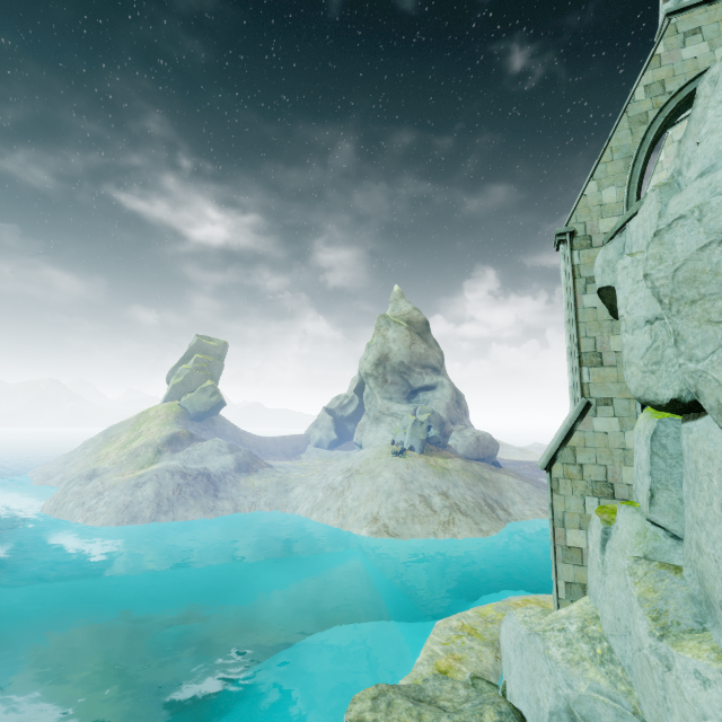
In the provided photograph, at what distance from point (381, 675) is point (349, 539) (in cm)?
1683

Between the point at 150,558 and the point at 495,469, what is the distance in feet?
125

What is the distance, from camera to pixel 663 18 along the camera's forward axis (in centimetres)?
1010

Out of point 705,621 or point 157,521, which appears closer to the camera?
point 705,621

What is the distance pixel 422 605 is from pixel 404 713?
22487 mm

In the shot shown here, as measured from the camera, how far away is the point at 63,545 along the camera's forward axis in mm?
31094

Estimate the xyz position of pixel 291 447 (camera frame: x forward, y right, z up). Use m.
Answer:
(69.62, -13.38, -16.64)

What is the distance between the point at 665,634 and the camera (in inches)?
171

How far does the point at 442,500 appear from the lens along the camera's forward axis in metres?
35.7

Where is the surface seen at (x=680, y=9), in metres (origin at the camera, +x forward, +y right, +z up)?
(9.86, 8.73, 9.60)

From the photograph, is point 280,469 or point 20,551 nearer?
point 20,551

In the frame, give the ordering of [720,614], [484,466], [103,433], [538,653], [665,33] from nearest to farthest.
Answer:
[720,614] < [538,653] < [665,33] < [484,466] < [103,433]

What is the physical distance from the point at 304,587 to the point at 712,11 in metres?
35.1

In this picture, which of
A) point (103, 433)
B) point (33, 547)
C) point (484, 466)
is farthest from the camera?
point (103, 433)

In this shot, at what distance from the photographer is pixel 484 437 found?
47.2 meters

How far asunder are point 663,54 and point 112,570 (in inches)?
1667

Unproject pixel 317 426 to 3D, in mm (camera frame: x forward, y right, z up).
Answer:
(69875, -8407, -12774)

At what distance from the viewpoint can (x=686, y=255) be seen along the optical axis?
12.2 ft

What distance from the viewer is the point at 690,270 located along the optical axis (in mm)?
3715

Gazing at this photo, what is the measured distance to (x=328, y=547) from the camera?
3266 cm

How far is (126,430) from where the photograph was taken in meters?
59.9

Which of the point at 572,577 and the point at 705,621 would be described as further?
the point at 572,577

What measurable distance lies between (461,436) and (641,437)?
137 feet
